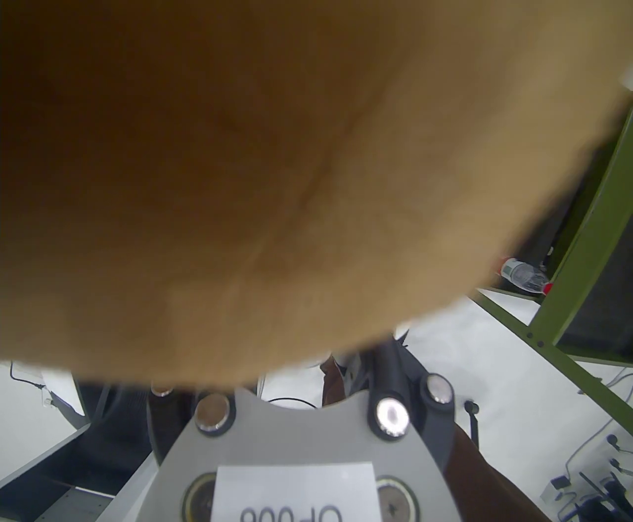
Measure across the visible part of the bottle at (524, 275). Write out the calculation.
Real size ≈ 6.7 cm
Edges: (518, 287), (531, 265)
Size in pixels = √((531 - 518)² + (287 - 265)²) = 26 px
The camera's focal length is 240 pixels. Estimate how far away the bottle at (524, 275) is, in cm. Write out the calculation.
Depth = focal length × real size / size in pixels = 240 × 6.7 / 26 = 61.8 cm
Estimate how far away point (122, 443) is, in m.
0.510
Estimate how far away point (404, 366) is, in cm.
7.2
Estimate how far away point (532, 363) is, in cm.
103.9
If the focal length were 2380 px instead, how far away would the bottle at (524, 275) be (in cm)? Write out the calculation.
Depth = focal length × real size / size in pixels = 2380 × 6.7 / 26 = 613.3 cm
